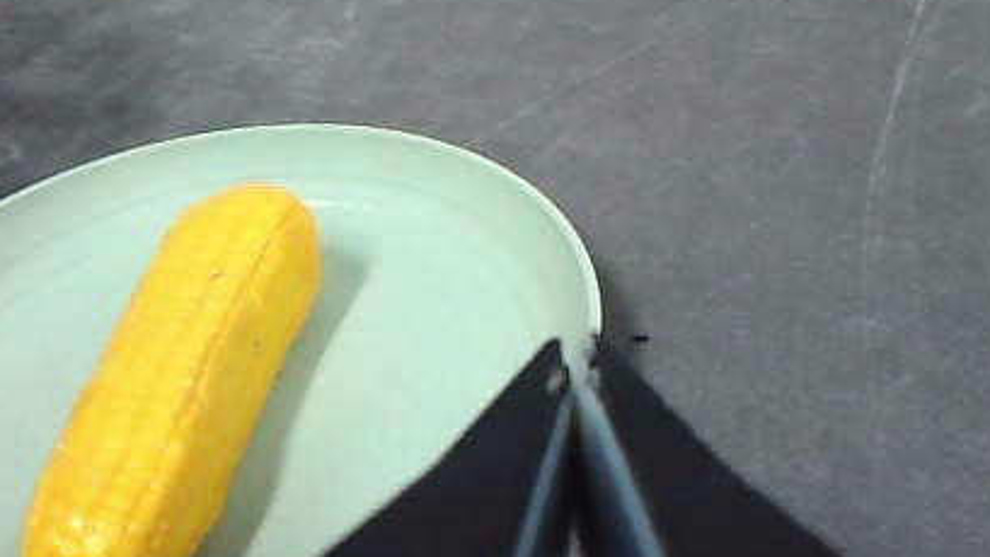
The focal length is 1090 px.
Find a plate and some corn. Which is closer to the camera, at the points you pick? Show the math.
Plate: at (473, 279), depth ~ 32.8 cm
Corn: at (182, 379), depth ~ 25.1 cm
Compare the depths: 25.1 < 32.8
Answer: corn
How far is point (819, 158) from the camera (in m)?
0.392
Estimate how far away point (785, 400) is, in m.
0.294
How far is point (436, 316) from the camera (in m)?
0.318
